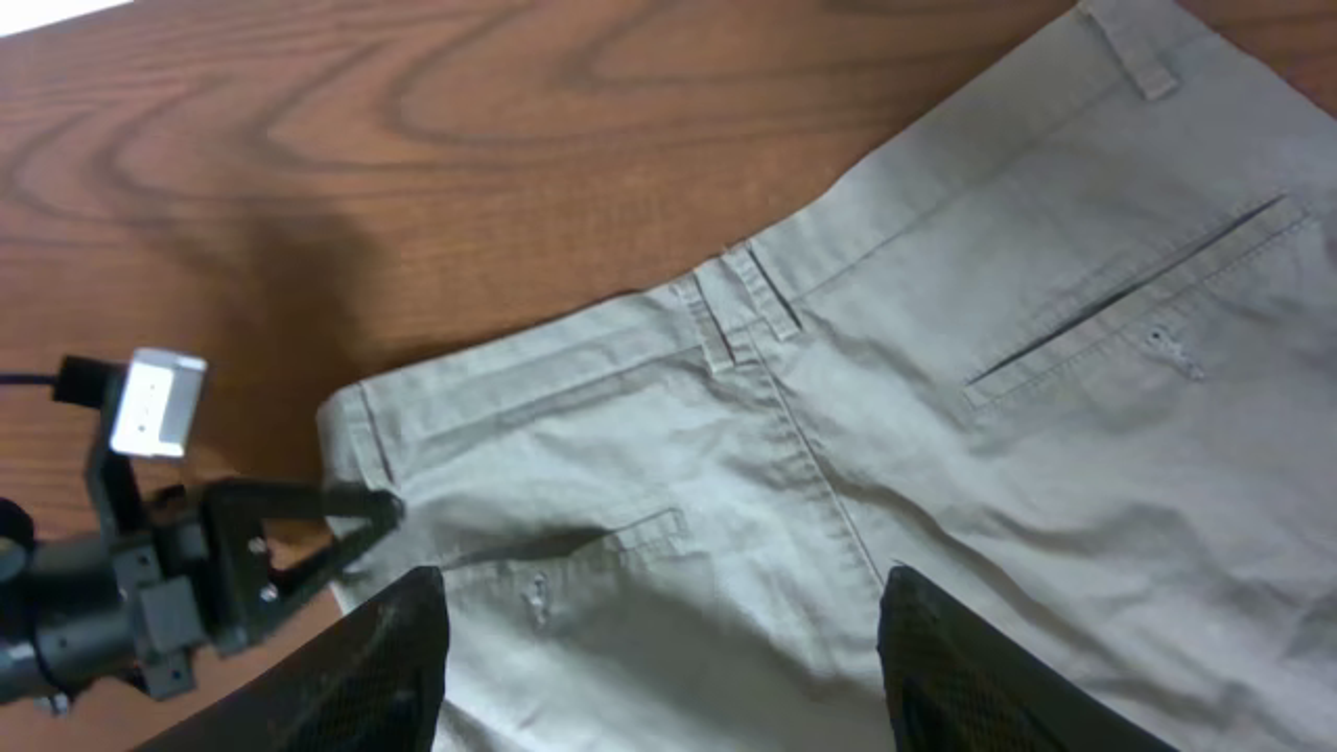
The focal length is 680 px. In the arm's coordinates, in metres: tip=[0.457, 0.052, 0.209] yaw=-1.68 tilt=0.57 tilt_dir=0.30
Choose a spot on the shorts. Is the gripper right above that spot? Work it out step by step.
Shorts: pixel (987, 383)
Going straight down, the gripper lands at: (783, 494)
Error right in the image ≈ 0.086 m
Error up in the image ≈ 0.049 m
Image right, in the arm's axes = (cos(yaw), sin(yaw)) = (cos(-1.68), sin(-1.68)) = (-0.109, -0.994)
Image up, in the arm's axes = (-sin(yaw), cos(yaw)) = (0.994, -0.109)
Move = error right × image right + error up × image up = 0.086 × (-0.109, -0.994) + 0.049 × (0.994, -0.109) = (0.039, -0.091) m
Target = tip + move = (0.457, 0.052) + (0.039, -0.091) = (0.496, -0.039) m
Distance to move = √(0.039² + (-0.091)²) = 0.099 m
Lined up (within 0.02 m)? 0.099 ≥ 0.02, so no
